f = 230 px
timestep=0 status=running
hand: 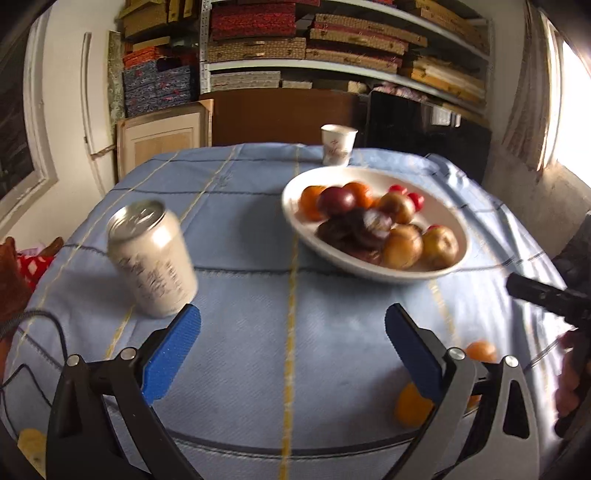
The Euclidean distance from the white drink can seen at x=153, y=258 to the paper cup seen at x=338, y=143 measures 399mm.
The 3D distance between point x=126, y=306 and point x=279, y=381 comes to 164mm.
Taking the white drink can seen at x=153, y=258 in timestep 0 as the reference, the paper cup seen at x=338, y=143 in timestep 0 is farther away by 282mm.
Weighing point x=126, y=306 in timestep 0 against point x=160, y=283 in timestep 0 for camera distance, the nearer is point x=160, y=283 in timestep 0.
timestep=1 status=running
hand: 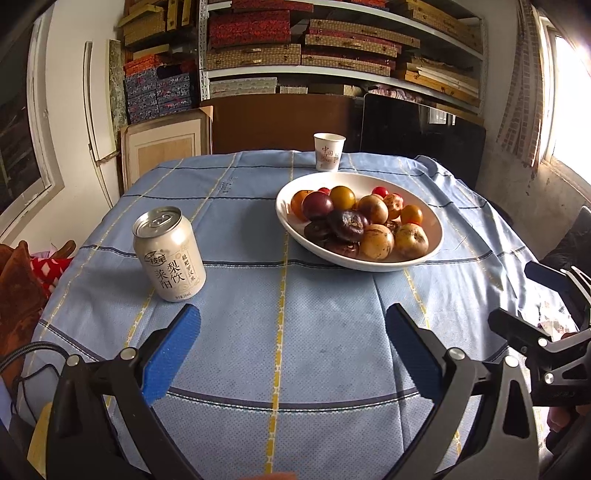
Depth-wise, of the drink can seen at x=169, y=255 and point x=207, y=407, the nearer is point x=207, y=407.
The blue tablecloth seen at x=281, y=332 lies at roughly 203mm from the camera.
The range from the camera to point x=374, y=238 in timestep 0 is 202mm.
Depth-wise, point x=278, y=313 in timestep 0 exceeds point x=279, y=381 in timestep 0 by 46mm.
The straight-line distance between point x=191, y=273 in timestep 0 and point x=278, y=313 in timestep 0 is 84mm.
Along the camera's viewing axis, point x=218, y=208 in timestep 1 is 372mm out.
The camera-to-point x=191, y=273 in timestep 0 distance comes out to 186mm.
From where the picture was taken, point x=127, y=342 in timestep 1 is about 174mm away.
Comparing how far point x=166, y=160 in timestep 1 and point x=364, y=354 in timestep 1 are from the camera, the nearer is point x=364, y=354 in timestep 1.
